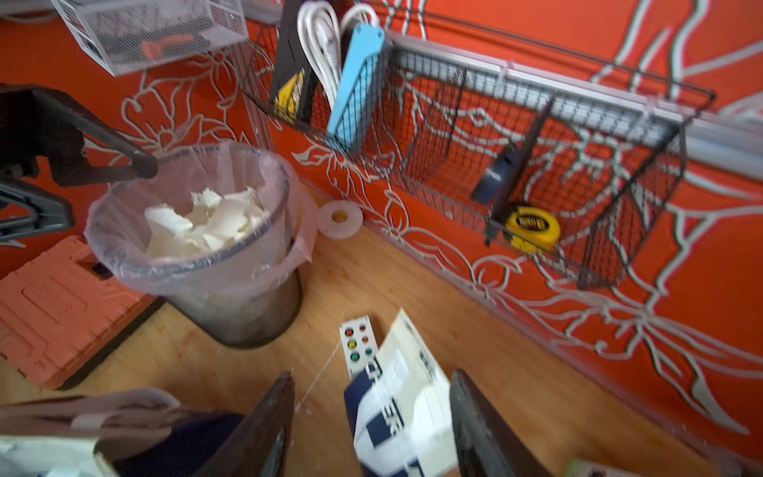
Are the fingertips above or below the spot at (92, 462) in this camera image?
In the camera image, the fingertips are above the spot at (92, 462).
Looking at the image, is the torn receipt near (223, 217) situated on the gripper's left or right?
Aligning the TCP with the torn receipt near (223, 217) requires a shift to the left.
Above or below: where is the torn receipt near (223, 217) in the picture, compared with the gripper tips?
In the picture, the torn receipt near (223, 217) is above the gripper tips.
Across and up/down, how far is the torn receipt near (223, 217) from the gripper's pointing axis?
To line the gripper up with the torn receipt near (223, 217) in its own frame, it should move 8.8 inches to the left and 2.7 inches down.
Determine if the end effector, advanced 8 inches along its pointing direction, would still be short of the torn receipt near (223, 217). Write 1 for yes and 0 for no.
1
